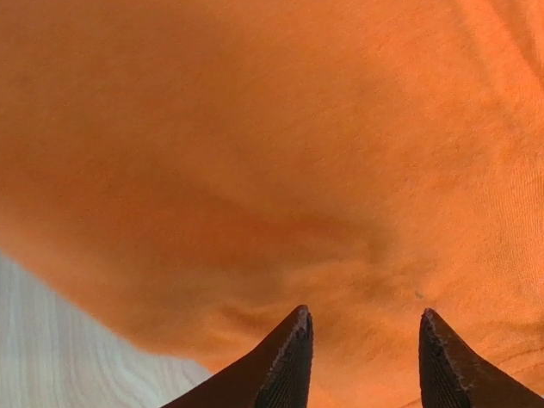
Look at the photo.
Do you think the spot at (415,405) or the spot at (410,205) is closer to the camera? spot at (410,205)
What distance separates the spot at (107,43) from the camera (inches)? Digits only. 4.6
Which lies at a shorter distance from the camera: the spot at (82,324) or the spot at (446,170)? spot at (446,170)
